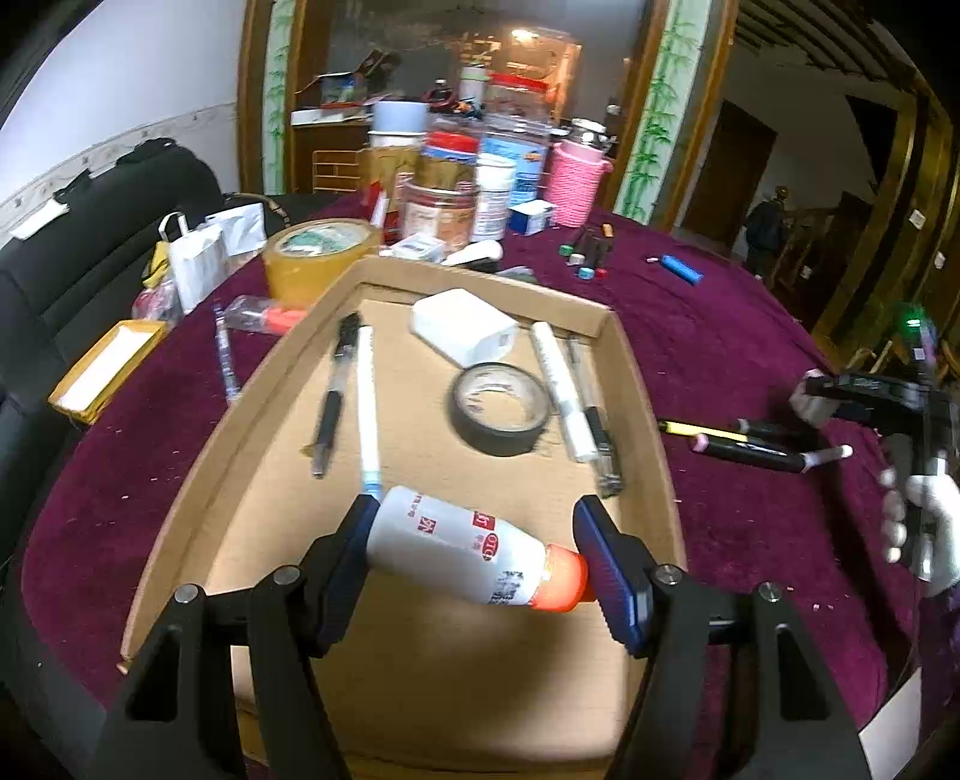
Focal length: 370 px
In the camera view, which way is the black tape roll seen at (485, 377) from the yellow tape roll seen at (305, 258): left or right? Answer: Right.
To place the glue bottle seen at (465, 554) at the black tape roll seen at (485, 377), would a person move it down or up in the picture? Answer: Up.
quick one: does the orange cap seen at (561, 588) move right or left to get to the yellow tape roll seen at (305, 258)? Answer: Left.
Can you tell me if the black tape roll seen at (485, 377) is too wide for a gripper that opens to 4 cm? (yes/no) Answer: Yes.
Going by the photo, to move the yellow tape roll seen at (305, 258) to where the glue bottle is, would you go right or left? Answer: Right.
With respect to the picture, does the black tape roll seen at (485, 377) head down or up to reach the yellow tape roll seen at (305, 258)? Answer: Up.
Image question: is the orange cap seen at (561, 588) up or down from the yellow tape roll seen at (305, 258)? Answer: Down.
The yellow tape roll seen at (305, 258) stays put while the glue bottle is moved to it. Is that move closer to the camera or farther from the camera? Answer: Farther.
